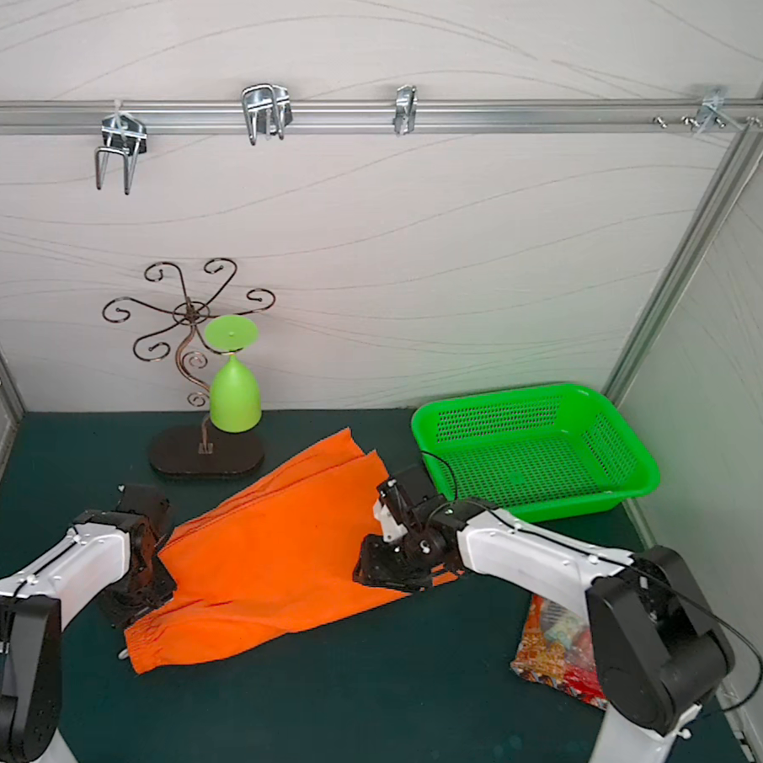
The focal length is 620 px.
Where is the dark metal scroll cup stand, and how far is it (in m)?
(206, 450), 1.150 m
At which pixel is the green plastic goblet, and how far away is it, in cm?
(236, 405), 94.0 cm
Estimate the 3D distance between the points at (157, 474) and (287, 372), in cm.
31.6
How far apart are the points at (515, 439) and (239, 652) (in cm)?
66.5
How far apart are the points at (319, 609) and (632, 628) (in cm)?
50.6
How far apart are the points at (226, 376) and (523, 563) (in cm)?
50.5
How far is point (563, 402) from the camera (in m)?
1.146
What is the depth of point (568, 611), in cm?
56.7
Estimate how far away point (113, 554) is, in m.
0.661
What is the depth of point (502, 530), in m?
0.641
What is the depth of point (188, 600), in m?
0.945
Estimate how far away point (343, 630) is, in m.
0.927
